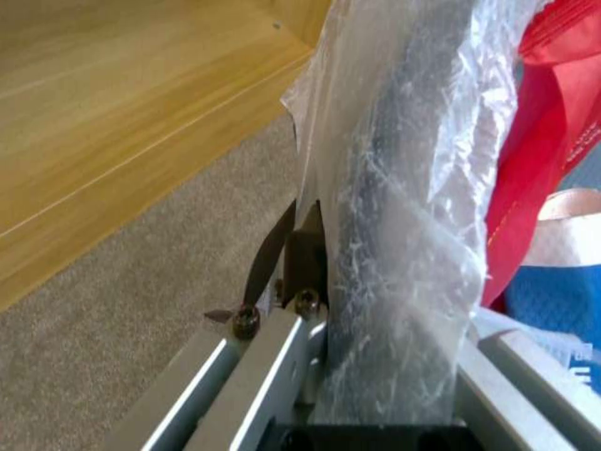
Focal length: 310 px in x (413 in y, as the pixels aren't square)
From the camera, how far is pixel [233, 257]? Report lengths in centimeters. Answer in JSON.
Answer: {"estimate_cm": 44.9}
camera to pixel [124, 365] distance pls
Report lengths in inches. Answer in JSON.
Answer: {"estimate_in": 13.8}
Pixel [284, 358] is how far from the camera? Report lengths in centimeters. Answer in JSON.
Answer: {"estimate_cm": 8.2}
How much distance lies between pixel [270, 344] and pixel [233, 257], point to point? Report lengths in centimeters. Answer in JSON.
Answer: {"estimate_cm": 37.4}
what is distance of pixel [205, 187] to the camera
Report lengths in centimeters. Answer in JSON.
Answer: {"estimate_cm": 48.0}
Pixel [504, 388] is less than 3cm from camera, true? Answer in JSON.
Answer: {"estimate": false}
